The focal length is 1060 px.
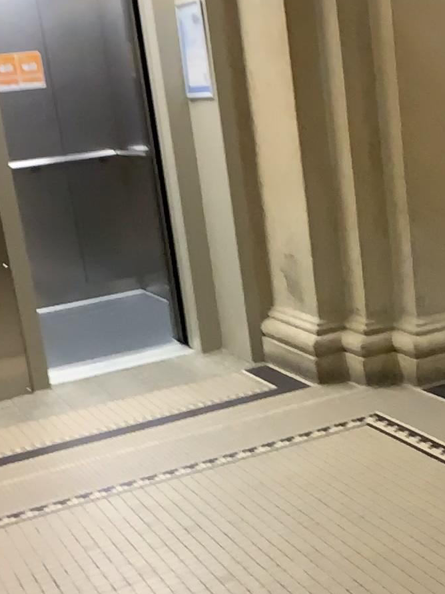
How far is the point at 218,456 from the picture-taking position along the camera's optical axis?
3.99 m

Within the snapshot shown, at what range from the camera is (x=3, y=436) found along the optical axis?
15.0 feet

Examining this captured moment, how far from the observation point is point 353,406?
4.30 meters

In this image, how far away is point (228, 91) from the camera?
16.5 ft

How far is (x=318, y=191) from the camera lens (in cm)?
475

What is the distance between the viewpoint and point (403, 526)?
3.18m

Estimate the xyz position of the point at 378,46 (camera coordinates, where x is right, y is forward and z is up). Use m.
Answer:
(0.64, 4.39, 1.03)

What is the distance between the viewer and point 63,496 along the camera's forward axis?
3837 millimetres

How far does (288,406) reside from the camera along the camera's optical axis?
4.40 m

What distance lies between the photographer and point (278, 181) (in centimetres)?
487
